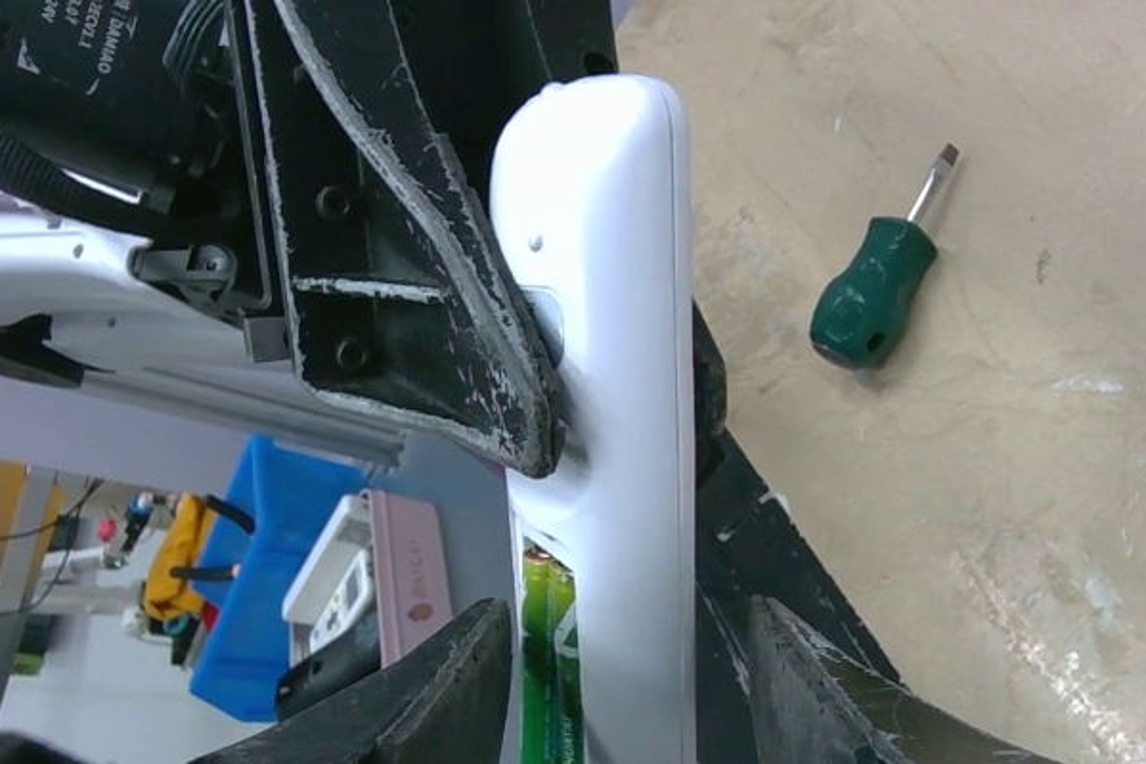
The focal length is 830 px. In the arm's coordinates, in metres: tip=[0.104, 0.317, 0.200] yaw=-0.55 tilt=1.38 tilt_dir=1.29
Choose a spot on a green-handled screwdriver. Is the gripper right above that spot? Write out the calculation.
Green-handled screwdriver: at (859, 320)
Spot straight below the gripper: (624, 618)
Gap right in the image ≈ -0.046 m, ignoring height (the point only appears right of the landing spot because of the viewpoint)
Gap up in the image ≈ 0.150 m
Image right, in the arm's axes = (cos(yaw), sin(yaw)) = (cos(-0.55), sin(-0.55)) = (0.853, -0.523)
Image up, in the arm's axes = (-sin(yaw), cos(yaw)) = (0.523, 0.853)
Move = gap right × image right + gap up × image up = -0.046 × (0.853, -0.523) + 0.150 × (0.523, 0.853) = (0.039, 0.152) m
Target = tip + move = (0.104, 0.317) + (0.039, 0.152) = (0.143, 0.469) m
Distance to move = √(0.039² + 0.152²) = 0.157 m
Lined up (within 0.02 m)? 0.157 ≥ 0.02, so no
